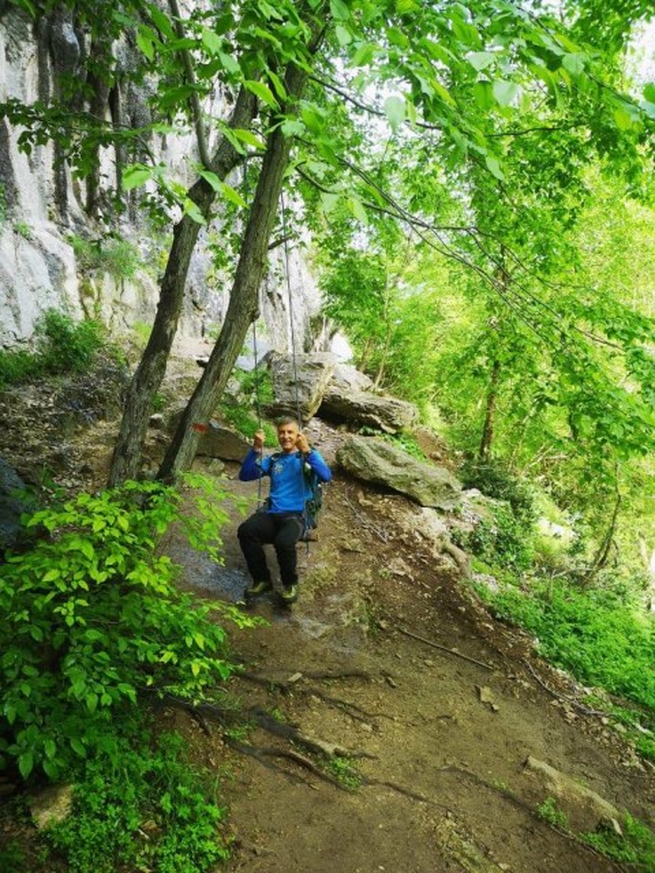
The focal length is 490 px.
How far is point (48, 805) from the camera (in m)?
2.69
